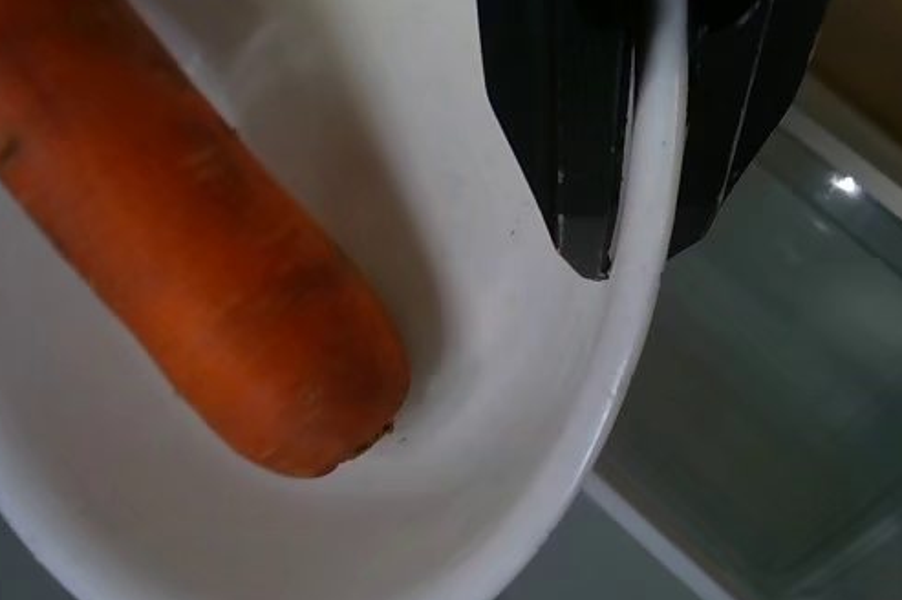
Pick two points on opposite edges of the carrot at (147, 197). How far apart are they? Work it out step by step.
True span ≈ 3.8 cm
Endpoints: (69, 262), (231, 128)
Span in the image = sqrt((231 - 69)^2 + (262 - 128)^2) = 210 px
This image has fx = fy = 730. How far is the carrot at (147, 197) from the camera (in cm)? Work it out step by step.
Distance = focal length * true span / span in the image = 730 * 3.8 / 210 = 13.2 cm
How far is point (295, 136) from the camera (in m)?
0.151
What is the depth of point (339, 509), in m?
0.134
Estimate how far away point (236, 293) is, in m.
0.125
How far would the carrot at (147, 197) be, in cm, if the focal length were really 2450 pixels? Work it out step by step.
Distance = focal length * true span / span in the image = 2450 * 3.8 / 210 = 44.3 cm
